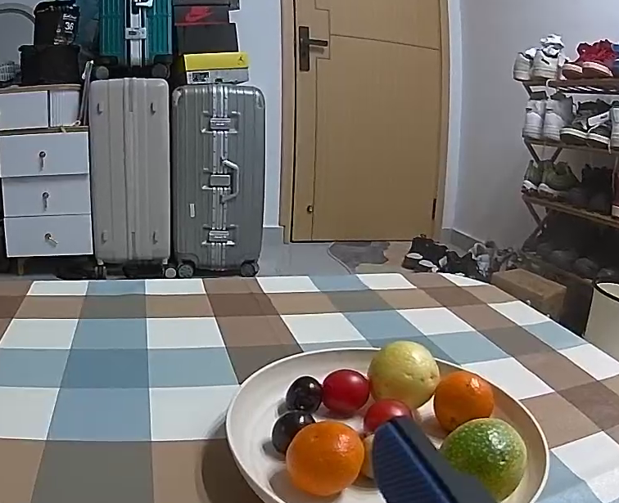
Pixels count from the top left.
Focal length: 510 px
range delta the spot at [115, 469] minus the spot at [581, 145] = -124 cm
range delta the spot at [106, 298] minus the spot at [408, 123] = -212 cm
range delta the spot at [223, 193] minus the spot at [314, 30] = -48 cm
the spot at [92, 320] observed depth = 43 cm
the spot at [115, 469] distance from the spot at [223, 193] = 163 cm
